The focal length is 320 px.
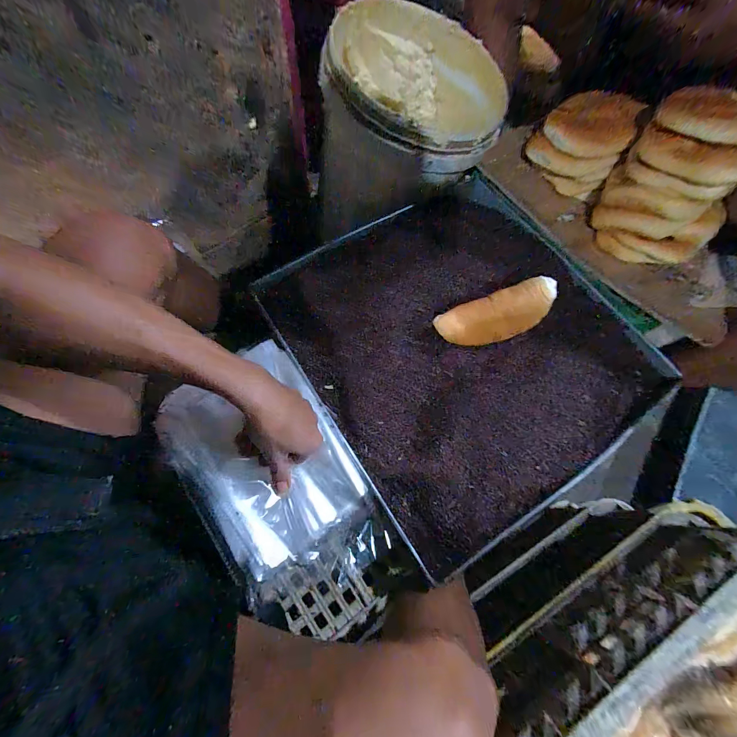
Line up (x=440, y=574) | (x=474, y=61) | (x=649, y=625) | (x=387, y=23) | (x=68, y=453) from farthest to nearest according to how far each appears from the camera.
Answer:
1. (x=474, y=61)
2. (x=387, y=23)
3. (x=440, y=574)
4. (x=68, y=453)
5. (x=649, y=625)

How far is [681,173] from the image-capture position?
1.342 feet

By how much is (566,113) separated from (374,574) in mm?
713

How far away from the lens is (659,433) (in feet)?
2.222

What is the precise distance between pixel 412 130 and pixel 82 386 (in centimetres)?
51.8

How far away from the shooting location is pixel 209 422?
363 millimetres

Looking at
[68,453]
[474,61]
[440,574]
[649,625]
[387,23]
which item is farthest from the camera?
[474,61]

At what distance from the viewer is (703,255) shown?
1.529ft

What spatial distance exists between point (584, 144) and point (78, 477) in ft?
2.534

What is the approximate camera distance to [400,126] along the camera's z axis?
0.463 metres

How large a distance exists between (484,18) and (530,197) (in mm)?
275

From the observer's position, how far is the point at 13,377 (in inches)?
11.06

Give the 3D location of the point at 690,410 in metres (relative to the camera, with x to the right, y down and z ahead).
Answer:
(0.646, 0.083, 0.650)

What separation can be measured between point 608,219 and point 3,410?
0.747m

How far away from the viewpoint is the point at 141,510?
1.116ft

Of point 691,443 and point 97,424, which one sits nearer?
point 97,424

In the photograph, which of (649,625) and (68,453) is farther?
(68,453)

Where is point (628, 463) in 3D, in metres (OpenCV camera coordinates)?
(0.555, 0.202, 0.690)

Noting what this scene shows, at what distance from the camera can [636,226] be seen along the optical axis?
468mm

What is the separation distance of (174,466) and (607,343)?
1.942 ft

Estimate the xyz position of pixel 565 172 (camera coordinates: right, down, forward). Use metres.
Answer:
(0.310, -0.308, 0.510)

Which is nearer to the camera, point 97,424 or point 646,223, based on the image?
point 97,424

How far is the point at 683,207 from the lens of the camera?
0.426m
